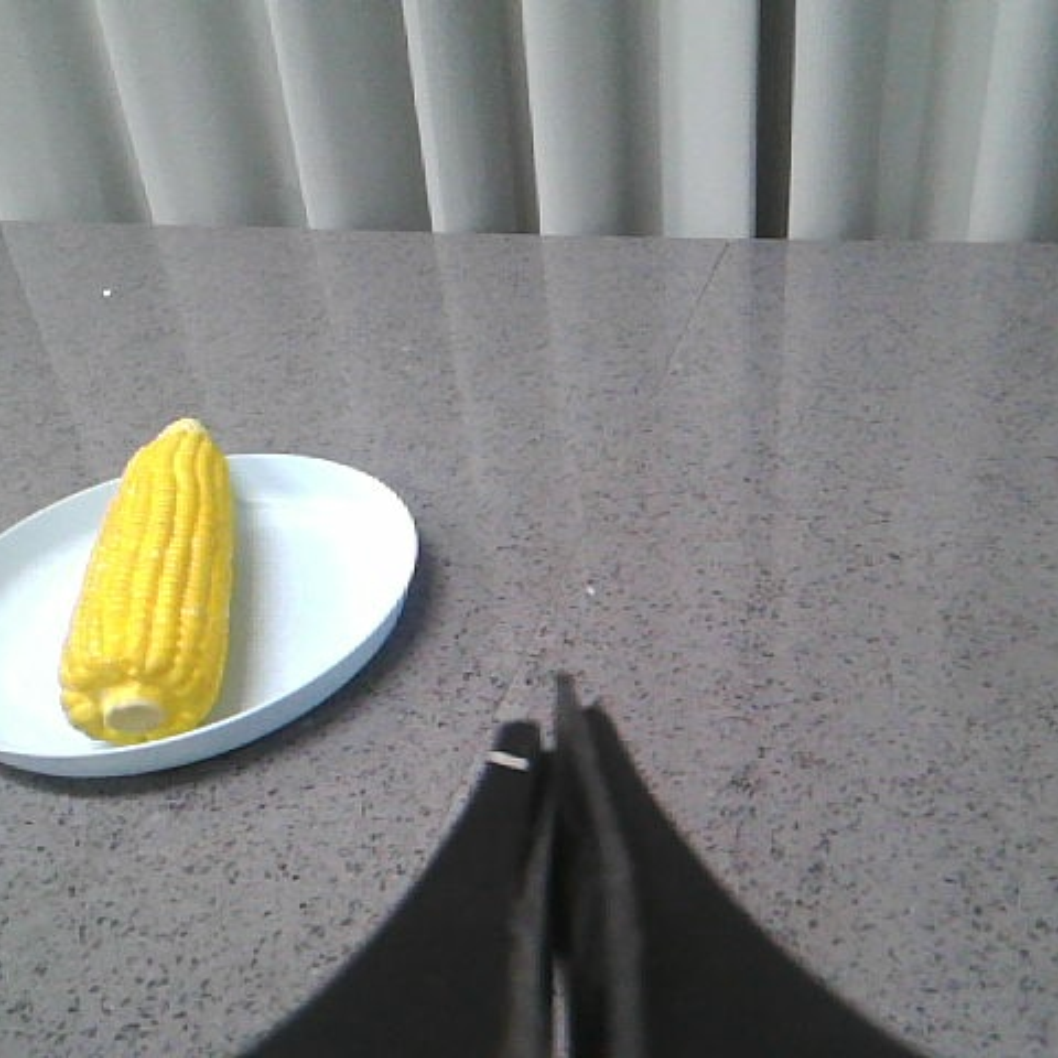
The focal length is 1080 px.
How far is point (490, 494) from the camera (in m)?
0.487
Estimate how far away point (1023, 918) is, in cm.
28.5
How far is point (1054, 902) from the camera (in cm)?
28.8
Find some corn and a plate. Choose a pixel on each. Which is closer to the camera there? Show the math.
Corn: at (155, 574), depth: about 37.4 cm
Plate: at (316, 552), depth: about 45.2 cm
Depths: 37.4 < 45.2
Answer: corn
